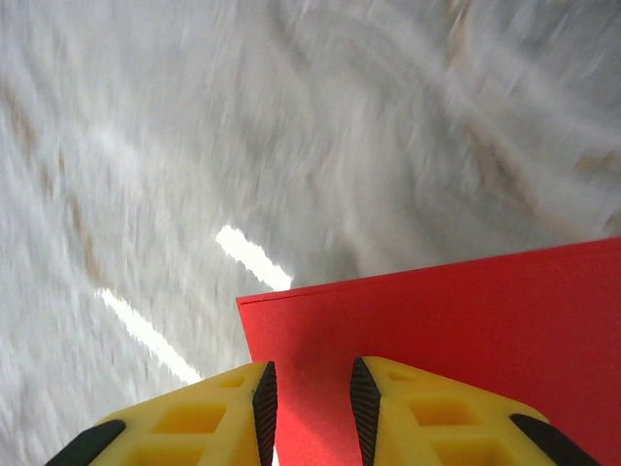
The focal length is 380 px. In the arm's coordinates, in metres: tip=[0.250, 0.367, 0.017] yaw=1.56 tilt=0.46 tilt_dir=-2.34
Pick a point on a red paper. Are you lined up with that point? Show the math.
Red paper: pixel (522, 327)
Going straight down, the gripper lands at: (320, 370)
Error right in the picture ~ 0.045 m
Error up in the picture ~ 0.016 m
Picture right, in the arm's axes = (cos(yaw), sin(yaw)) = (cos(1.56), sin(1.56)) = (0.011, 1.000)
Picture up, in the arm's axes = (-sin(yaw), cos(yaw)) = (-1.000, 0.011)
Move = error right * picture right + error up * picture up = 0.045 * (0.011, 1.000) + 0.016 * (-1.000, 0.011) = (-0.016, 0.045) m
Goal = tip + move = (0.250, 0.367) + (-0.016, 0.045) = (0.234, 0.412) m
Distance to move = sqrt((-0.016)**2 + 0.045**2) = 0.048 m
Lined up (within 0.02 m)? 0.048 >= 0.02, so no
